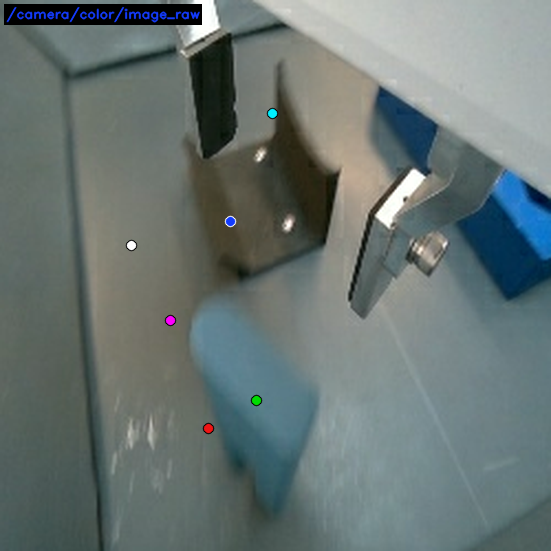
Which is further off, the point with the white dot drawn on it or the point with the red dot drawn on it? the point with the white dot drawn on it
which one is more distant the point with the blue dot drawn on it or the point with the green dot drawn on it the point with the blue dot drawn on it
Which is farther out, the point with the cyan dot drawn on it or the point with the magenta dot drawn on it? the point with the cyan dot drawn on it
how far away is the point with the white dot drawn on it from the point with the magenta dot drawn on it 7.6 cm
